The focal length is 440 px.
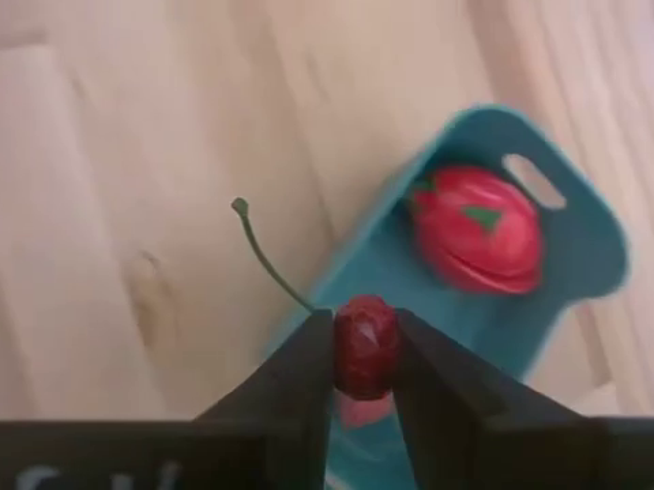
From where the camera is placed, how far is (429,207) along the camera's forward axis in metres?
0.18

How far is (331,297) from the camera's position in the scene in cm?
20.2

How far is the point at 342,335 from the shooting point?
0.09 metres

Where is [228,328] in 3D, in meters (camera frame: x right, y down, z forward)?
(-0.043, 0.036, 0.192)

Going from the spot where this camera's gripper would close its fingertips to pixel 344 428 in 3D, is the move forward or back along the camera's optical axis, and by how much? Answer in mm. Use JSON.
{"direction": "forward", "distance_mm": 80}

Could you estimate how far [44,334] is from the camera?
6.69 inches

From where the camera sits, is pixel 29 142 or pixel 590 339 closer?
pixel 29 142

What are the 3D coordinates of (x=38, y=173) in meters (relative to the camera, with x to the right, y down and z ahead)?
(-0.114, -0.028, 0.173)

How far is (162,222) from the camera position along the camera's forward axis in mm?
186

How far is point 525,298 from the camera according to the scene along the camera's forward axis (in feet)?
0.69

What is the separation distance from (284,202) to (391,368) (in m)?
0.12

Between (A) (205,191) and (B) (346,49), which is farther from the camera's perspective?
(B) (346,49)

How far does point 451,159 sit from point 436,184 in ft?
0.07

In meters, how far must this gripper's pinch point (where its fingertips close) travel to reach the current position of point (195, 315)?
0.10

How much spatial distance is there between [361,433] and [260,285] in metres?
0.08

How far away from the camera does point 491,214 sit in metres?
0.18

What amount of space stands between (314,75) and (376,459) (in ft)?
0.58

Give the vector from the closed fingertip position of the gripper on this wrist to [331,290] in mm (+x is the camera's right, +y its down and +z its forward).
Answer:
(-8, 2, 93)

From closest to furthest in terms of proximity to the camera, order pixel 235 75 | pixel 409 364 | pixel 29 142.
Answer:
pixel 409 364 → pixel 29 142 → pixel 235 75

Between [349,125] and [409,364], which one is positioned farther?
[349,125]

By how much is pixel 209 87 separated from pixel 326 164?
62mm

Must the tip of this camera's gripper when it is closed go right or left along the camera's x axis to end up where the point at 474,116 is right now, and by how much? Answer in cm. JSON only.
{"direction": "right", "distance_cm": 4.6}

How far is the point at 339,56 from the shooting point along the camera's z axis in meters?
0.22

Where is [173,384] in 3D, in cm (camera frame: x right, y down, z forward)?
(-6.4, 5.8, 18.4)

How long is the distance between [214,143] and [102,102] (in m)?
0.05

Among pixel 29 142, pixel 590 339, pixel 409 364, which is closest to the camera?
pixel 409 364

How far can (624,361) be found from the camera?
263mm
